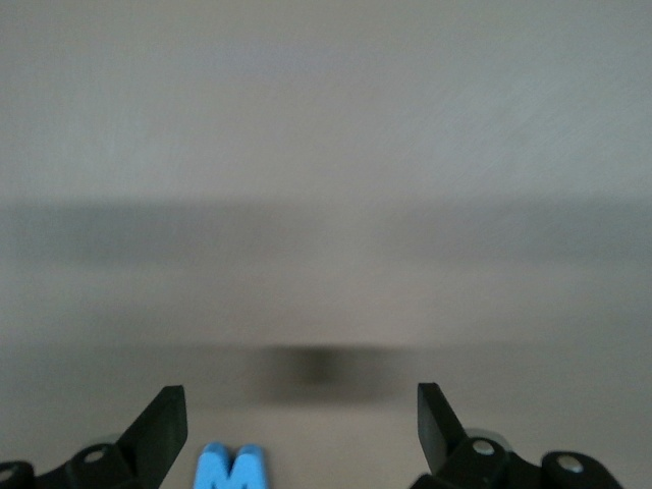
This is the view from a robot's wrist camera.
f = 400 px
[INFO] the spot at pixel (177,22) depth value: 17.8 cm.
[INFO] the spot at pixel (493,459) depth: 9.8 cm.
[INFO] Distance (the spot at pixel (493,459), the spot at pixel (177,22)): 20.7 cm.
